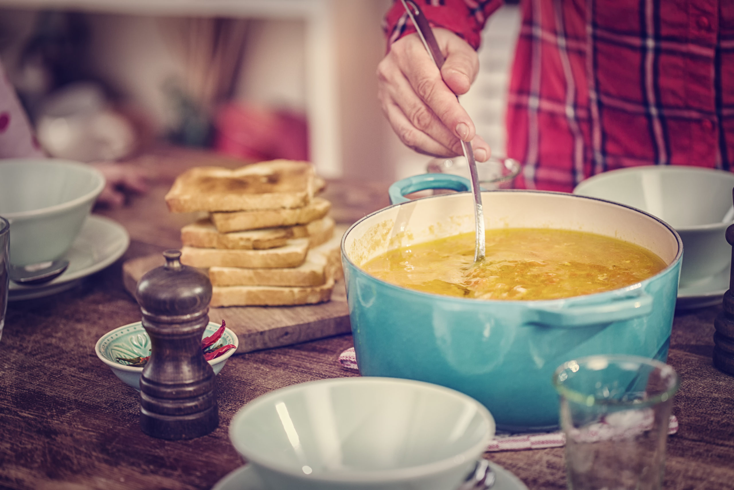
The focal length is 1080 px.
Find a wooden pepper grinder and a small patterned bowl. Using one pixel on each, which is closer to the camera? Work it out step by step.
Wooden pepper grinder: at (175, 352), depth ≈ 72.6 cm
Small patterned bowl: at (141, 347), depth ≈ 81.1 cm
Comparison: 72.6 < 81.1
Answer: wooden pepper grinder
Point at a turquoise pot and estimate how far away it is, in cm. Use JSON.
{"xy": [501, 327], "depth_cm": 68.1}
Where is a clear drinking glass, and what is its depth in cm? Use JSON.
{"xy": [484, 170], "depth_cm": 104.4}
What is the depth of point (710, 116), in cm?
119.2
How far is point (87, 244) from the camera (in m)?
1.072
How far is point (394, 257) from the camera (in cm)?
85.0
